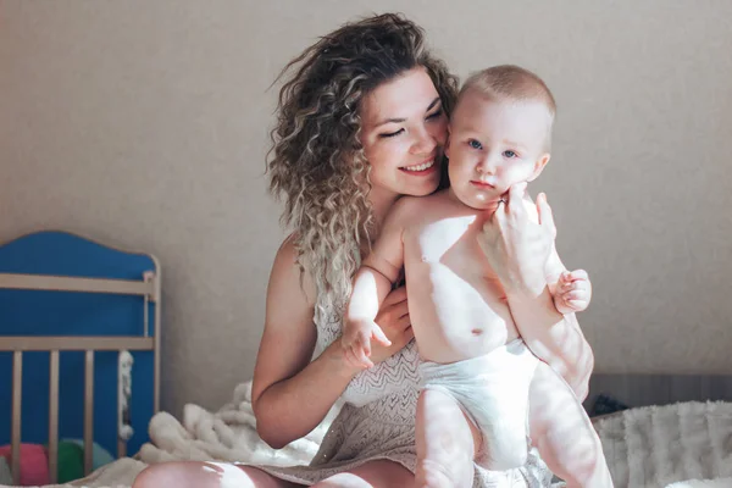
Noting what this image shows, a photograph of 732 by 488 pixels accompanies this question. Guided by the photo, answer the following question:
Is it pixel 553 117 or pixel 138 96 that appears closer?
pixel 553 117

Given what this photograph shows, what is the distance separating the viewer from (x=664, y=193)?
2.05 m

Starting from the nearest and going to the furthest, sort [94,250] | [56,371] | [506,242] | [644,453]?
[506,242] → [644,453] → [56,371] → [94,250]

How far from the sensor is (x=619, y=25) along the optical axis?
207 cm

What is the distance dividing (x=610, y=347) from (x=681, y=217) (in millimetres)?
344

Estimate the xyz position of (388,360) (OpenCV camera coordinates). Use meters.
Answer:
(0.03, 0.16, 1.21)

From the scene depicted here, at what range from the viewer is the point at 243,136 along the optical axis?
244 centimetres

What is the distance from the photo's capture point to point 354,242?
121cm

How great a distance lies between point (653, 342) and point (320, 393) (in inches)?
44.9

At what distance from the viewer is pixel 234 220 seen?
8.02 feet

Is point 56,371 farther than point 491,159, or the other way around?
point 56,371

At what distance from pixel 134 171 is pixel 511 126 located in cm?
169

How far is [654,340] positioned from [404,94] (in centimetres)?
117

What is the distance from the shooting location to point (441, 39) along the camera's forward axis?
2225mm

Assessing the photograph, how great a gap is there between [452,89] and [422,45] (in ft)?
0.25

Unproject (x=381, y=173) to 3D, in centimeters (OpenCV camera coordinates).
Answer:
(2, -9, 118)

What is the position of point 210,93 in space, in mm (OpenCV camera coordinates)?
(-432, -419, 2461)

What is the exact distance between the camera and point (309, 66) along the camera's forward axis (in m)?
1.26

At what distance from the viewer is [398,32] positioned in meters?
1.25

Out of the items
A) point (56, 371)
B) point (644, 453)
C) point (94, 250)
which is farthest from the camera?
point (94, 250)

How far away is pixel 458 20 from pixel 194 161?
32.5 inches

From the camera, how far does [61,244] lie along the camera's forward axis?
247 centimetres

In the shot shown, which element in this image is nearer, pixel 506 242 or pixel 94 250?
pixel 506 242
